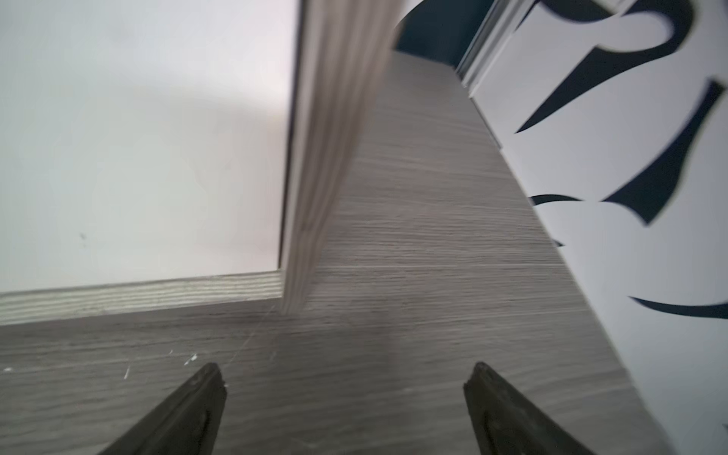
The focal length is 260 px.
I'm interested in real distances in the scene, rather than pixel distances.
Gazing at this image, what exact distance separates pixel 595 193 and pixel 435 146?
183 mm

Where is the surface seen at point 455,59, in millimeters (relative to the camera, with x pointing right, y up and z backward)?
(175, 263, -423)

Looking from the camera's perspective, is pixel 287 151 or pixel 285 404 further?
pixel 285 404

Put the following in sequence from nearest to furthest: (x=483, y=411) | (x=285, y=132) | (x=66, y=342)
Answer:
(x=285, y=132) < (x=483, y=411) < (x=66, y=342)

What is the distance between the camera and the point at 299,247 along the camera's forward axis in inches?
3.46

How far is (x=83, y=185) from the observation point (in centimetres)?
6.3

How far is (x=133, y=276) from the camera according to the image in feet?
0.313

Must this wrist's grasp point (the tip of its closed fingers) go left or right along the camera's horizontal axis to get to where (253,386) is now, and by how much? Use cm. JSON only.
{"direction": "left", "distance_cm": 4.6}

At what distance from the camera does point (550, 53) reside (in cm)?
32.2

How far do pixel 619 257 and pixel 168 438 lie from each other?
0.382 meters

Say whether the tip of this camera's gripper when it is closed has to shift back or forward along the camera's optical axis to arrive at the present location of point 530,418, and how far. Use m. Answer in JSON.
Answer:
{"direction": "back", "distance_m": 0.030}

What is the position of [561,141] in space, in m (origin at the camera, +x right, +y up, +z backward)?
(0.256, 0.099, -0.308)

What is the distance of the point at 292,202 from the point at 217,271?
53 mm

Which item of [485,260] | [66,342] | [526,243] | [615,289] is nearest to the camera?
[66,342]

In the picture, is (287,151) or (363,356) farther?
(363,356)

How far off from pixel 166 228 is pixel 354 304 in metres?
0.105

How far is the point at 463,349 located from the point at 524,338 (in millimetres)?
55

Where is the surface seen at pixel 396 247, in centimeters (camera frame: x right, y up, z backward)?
(3.4, -1.2, -18.9)

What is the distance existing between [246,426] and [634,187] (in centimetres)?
37.5

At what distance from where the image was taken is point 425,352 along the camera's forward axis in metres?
0.152

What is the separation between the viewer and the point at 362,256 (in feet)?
0.577

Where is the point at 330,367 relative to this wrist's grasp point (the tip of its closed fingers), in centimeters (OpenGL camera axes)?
(-1.1, -1.7, -3.9)

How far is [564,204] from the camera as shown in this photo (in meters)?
0.304

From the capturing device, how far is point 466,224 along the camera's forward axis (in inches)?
8.98

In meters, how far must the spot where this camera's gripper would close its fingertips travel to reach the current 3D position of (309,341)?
0.048

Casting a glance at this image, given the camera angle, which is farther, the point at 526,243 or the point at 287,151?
the point at 526,243

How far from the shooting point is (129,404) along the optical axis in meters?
0.107
